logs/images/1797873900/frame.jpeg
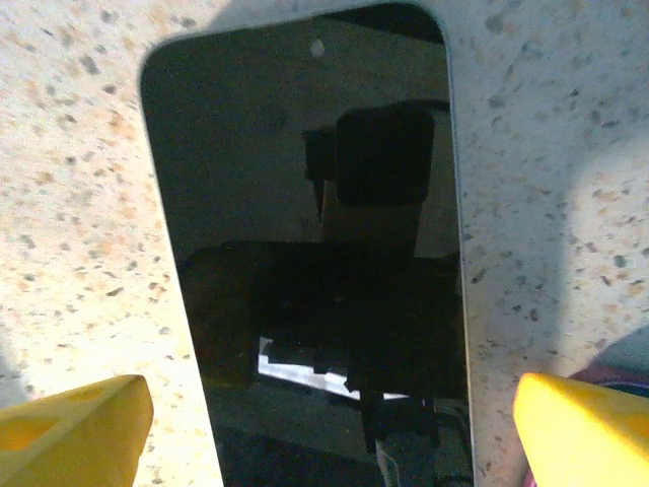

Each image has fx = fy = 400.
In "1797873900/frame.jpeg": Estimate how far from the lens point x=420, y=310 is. 10.5 cm
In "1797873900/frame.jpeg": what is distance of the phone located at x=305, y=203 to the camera 10.2 cm
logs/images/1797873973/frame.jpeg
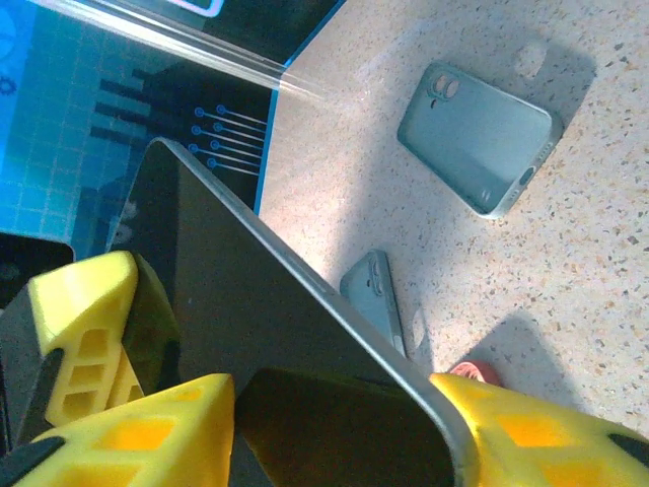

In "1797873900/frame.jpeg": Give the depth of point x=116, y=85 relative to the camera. 10.1 cm
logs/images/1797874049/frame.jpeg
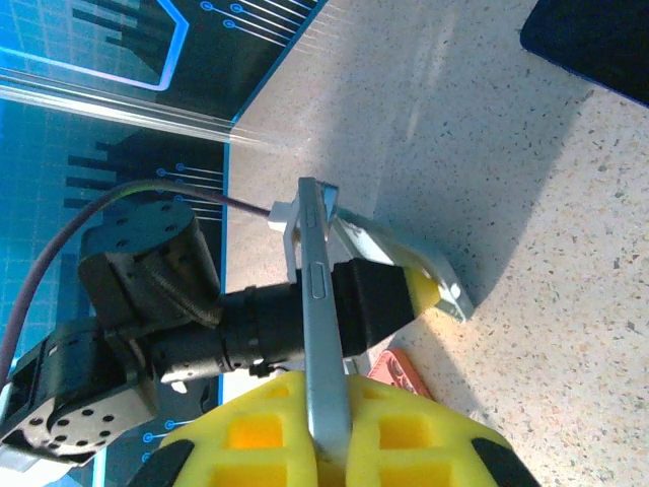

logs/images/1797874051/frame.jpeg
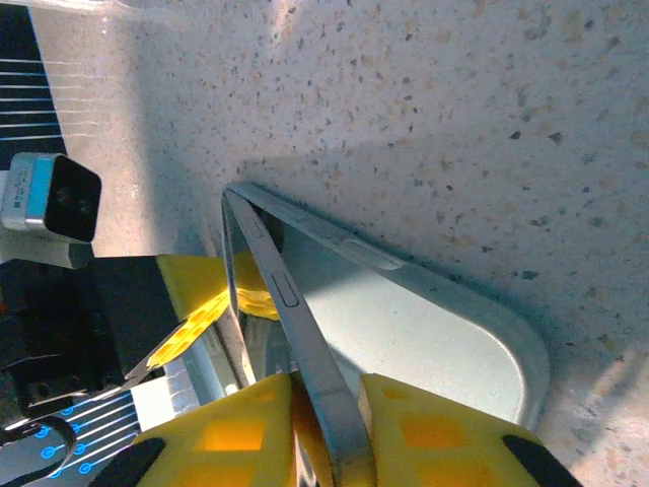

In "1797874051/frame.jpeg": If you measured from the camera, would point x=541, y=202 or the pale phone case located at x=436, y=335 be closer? point x=541, y=202
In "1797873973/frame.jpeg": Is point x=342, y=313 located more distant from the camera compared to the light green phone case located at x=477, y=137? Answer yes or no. no
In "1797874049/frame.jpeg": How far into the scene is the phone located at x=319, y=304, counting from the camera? 9.6 cm
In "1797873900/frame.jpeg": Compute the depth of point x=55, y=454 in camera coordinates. 6.3 cm
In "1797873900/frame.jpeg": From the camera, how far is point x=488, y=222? 10.0 cm
